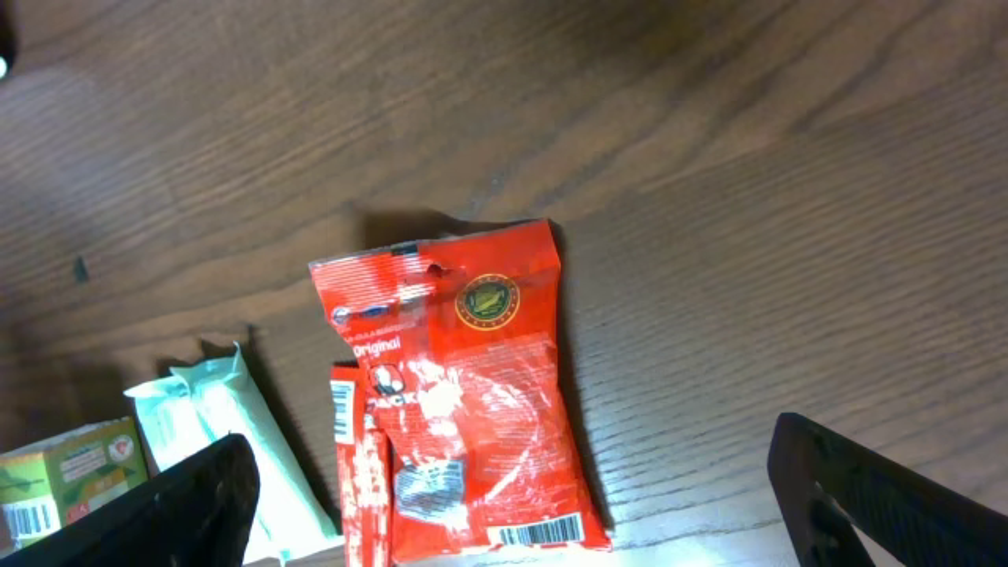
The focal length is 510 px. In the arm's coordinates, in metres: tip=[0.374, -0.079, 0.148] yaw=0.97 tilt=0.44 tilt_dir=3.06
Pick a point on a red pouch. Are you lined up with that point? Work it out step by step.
Red pouch: at (438, 306)
Going straight down, the gripper lands at: (575, 338)
Gap right in the image ≈ -0.059 m
Gap up in the image ≈ 0.017 m
Image right, in the arm's axes = (cos(yaw), sin(yaw)) = (cos(0.97), sin(0.97)) = (0.565, 0.825)
Image up, in the arm's axes = (-sin(yaw), cos(yaw)) = (-0.825, 0.565)
Move = gap right * image right + gap up * image up = -0.059 * (0.565, 0.825) + 0.017 * (-0.825, 0.565) = (-0.047, -0.039) m
New position = tip + move = (0.374, -0.079) + (-0.047, -0.039) = (0.327, -0.118) m
Distance to move = sqrt((-0.047)^2 + (-0.039)^2) = 0.061 m
Lined up (within 0.02 m)? 0.061 >= 0.02, so no
